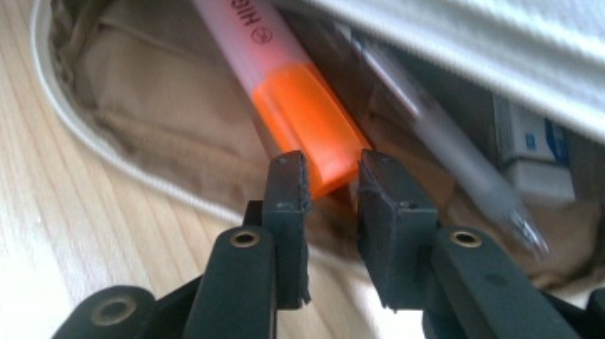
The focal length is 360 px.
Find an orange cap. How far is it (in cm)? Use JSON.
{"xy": [306, 114], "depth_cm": 9.6}
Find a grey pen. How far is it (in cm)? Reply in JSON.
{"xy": [448, 149], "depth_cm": 11.5}
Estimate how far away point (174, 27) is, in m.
0.137
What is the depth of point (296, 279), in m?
0.074
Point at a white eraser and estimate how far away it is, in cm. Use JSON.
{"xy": [532, 149], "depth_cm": 11.5}
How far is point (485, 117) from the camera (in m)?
0.130
